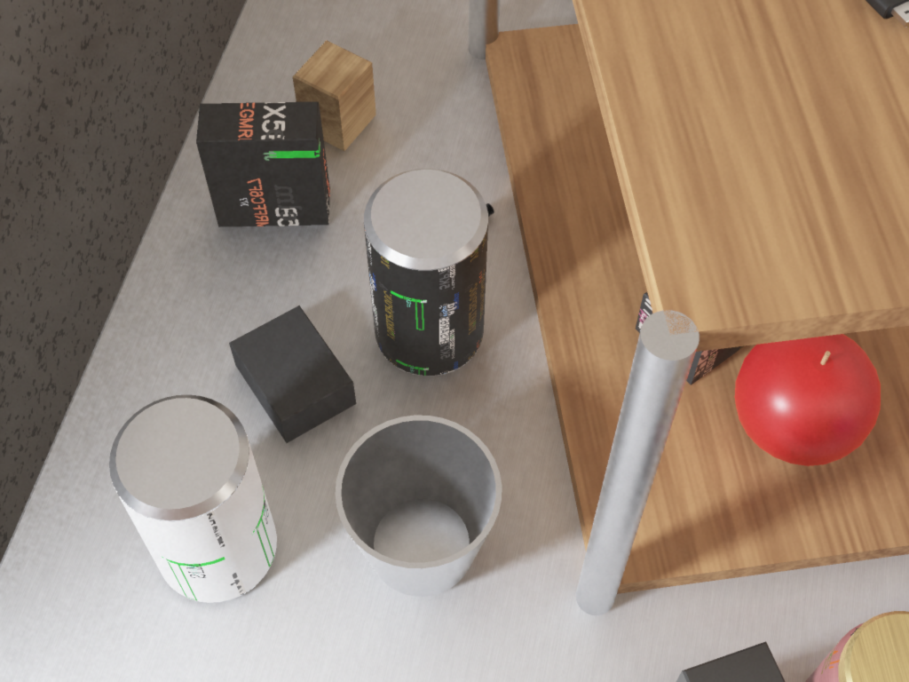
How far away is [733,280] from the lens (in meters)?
0.472

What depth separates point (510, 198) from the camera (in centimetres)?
83.5

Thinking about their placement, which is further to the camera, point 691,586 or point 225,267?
point 225,267

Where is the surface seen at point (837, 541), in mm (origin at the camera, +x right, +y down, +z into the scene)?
(208, 109, 700)

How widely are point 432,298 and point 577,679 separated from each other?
0.705 feet

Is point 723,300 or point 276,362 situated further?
point 276,362

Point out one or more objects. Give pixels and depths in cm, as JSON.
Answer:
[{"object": "box", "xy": [293, 373], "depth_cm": 73.6}]

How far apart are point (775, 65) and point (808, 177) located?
2.26 inches

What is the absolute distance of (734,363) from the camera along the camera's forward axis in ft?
2.480

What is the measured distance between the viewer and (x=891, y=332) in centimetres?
76.7

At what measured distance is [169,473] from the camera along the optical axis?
602 mm

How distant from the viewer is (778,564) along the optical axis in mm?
695

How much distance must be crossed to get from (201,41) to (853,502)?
0.719m

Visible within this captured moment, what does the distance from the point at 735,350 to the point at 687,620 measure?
162 mm

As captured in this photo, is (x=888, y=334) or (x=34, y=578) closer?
(x=34, y=578)

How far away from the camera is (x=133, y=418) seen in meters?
0.617

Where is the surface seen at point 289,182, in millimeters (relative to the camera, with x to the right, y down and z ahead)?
(-100, -97, 784)

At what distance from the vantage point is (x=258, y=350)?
2.441 ft
